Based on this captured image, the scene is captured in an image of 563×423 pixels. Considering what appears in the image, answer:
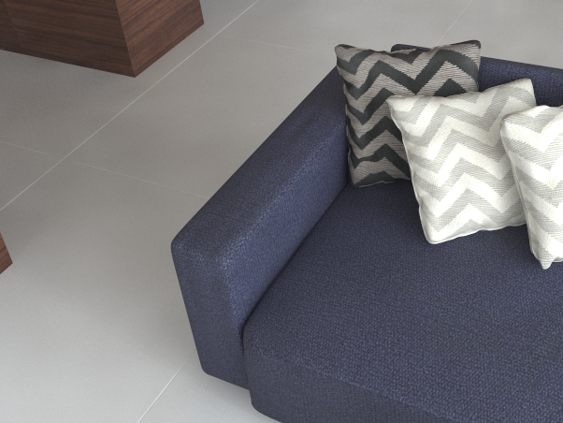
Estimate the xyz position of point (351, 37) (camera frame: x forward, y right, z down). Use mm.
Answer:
(3779, 323, -806)

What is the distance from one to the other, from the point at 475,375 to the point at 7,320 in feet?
4.88

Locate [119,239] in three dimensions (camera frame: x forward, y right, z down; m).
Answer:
(2.86, -0.55, 0.09)

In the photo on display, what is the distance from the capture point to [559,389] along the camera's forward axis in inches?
70.9

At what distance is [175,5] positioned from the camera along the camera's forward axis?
385cm

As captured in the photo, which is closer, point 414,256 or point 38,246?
point 414,256

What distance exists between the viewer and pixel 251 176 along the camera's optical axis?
219 centimetres

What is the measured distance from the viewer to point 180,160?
318 cm

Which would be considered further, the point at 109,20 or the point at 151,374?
the point at 109,20

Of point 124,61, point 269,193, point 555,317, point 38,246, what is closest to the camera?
point 555,317

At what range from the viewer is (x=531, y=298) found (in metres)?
2.00

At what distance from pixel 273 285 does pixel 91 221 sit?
1037 mm

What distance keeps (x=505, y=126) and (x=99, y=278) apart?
1403 mm

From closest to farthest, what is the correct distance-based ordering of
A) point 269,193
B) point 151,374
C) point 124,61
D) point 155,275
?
point 269,193, point 151,374, point 155,275, point 124,61

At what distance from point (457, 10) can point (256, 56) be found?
3.28ft

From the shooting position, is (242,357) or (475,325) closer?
(475,325)

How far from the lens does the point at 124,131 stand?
3390 mm

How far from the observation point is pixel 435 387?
6.06 ft

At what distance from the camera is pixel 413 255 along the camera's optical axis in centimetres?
214

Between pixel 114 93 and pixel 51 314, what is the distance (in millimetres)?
1317

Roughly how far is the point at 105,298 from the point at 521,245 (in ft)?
4.24

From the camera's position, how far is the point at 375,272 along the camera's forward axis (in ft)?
6.93

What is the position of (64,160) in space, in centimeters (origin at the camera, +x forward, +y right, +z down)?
(328, -85, -20)
